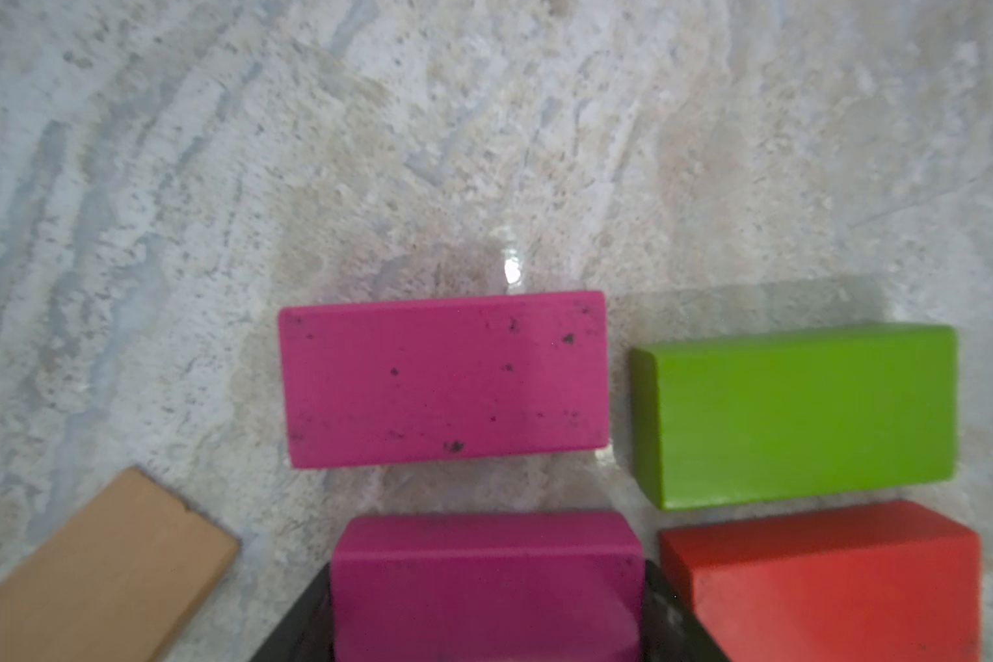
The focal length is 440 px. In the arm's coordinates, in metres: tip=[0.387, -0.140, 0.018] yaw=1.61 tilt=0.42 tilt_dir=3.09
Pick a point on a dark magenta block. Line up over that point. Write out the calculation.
Dark magenta block: pixel (486, 622)
Spot straight below the gripper: (490, 578)
Gap right in the picture ≈ -0.001 m
Gap up in the picture ≈ -0.001 m
Picture right, in the arm's axes = (cos(yaw), sin(yaw)) = (cos(1.61), sin(1.61)) = (-0.039, 0.999)
Picture up, in the arm's axes = (-sin(yaw), cos(yaw)) = (-0.999, -0.039)
Move = gap right × picture right + gap up × picture up = -0.001 × (-0.039, 0.999) + (-0.001) × (-0.999, -0.039) = (0.001, -0.001) m
Target = tip + move = (0.387, -0.140) + (0.001, -0.001) = (0.388, -0.141) m
Distance to move = √(0.001² + (-0.001)²) = 0.001 m
Lined up to begin with (within 0.02 m)? 0.001 < 0.02, so yes
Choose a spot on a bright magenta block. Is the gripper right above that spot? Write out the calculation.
Bright magenta block: pixel (445, 380)
Spot straight below the gripper: (490, 578)
Gap right in the picture ≈ -0.008 m
Gap up in the picture ≈ 0.042 m
Picture right, in the arm's axes = (cos(yaw), sin(yaw)) = (cos(1.61), sin(1.61)) = (-0.039, 0.999)
Picture up, in the arm's axes = (-sin(yaw), cos(yaw)) = (-0.999, -0.039)
Move = gap right × picture right + gap up × picture up = -0.008 × (-0.039, 0.999) + 0.042 × (-0.999, -0.039) = (-0.042, -0.010) m
Target = tip + move = (0.387, -0.140) + (-0.042, -0.010) = (0.345, -0.150) m
Distance to move = √((-0.042)² + (-0.010)²) = 0.043 m
Lined up (within 0.02 m)? 0.043 ≥ 0.02, so no
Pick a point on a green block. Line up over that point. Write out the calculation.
Green block: pixel (801, 417)
Spot straight below the gripper: (490, 578)
Gap right in the picture ≈ 0.060 m
Gap up in the picture ≈ 0.035 m
Picture right, in the arm's axes = (cos(yaw), sin(yaw)) = (cos(1.61), sin(1.61)) = (-0.039, 0.999)
Picture up, in the arm's axes = (-sin(yaw), cos(yaw)) = (-0.999, -0.039)
Move = gap right × picture right + gap up × picture up = 0.060 × (-0.039, 0.999) + 0.035 × (-0.999, -0.039) = (-0.037, 0.059) m
Target = tip + move = (0.387, -0.140) + (-0.037, 0.059) = (0.350, -0.081) m
Distance to move = √((-0.037)² + 0.059²) = 0.070 m
Lined up to begin with (within 0.02 m)? 0.070 ≥ 0.02, so no
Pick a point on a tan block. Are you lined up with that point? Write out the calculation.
Tan block: pixel (58, 602)
Spot straight below the gripper: (490, 578)
Gap right in the picture ≈ -0.079 m
Gap up in the picture ≈ 0.006 m, ignoring height (the point only appears below the landing spot because of the viewpoint)
Picture right, in the arm's axes = (cos(yaw), sin(yaw)) = (cos(1.61), sin(1.61)) = (-0.039, 0.999)
Picture up, in the arm's axes = (-sin(yaw), cos(yaw)) = (-0.999, -0.039)
Move = gap right × picture right + gap up × picture up = -0.079 × (-0.039, 0.999) + 0.006 × (-0.999, -0.039) = (-0.003, -0.079) m
Target = tip + move = (0.387, -0.140) + (-0.003, -0.079) = (0.384, -0.219) m
Distance to move = √((-0.003)² + (-0.079)²) = 0.079 m
Lined up (within 0.02 m)? 0.079 ≥ 0.02, so no
